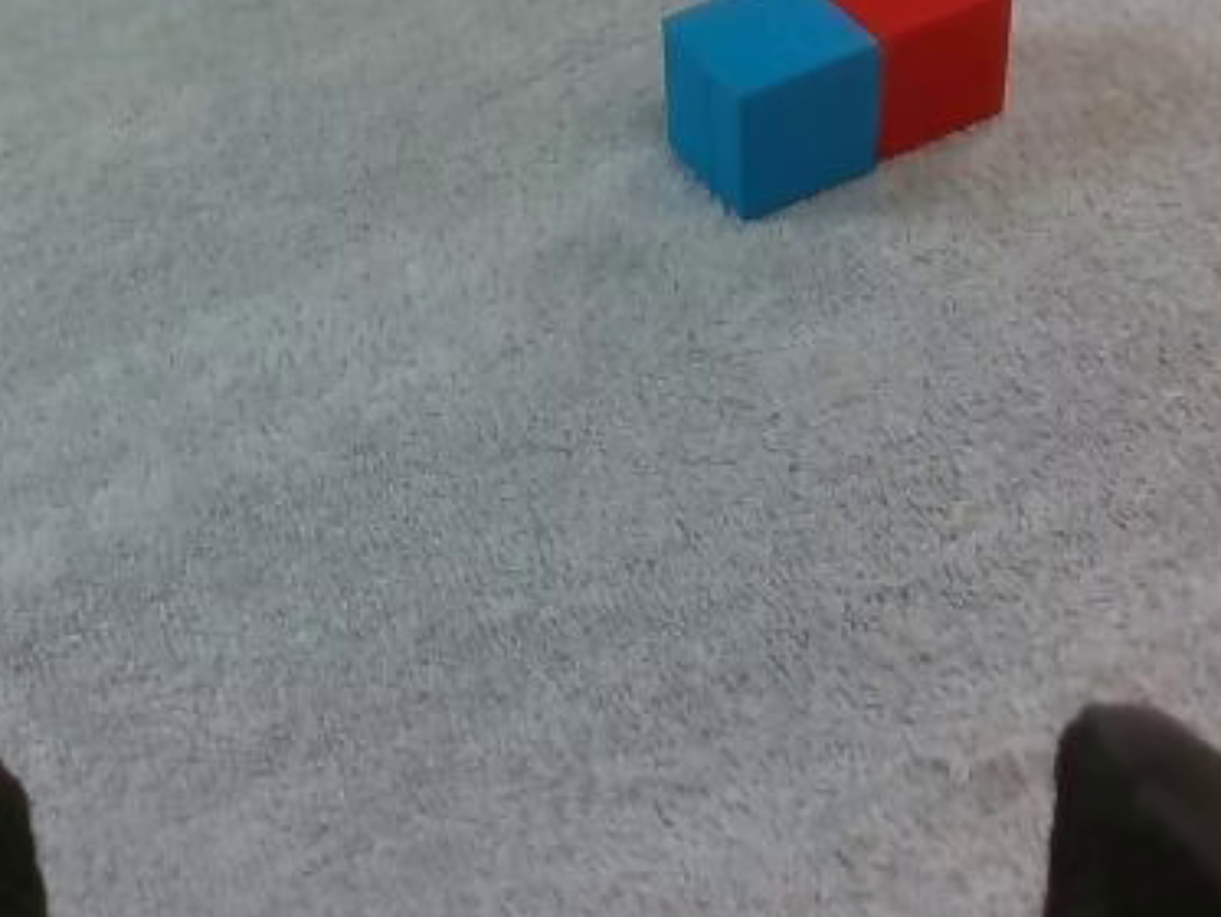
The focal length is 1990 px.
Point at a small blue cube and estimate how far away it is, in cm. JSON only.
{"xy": [770, 70], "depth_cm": 45.7}
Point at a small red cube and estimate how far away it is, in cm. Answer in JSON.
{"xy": [937, 11], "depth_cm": 46.8}
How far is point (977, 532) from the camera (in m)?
0.397
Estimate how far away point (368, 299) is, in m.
0.477
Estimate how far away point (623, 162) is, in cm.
50.3
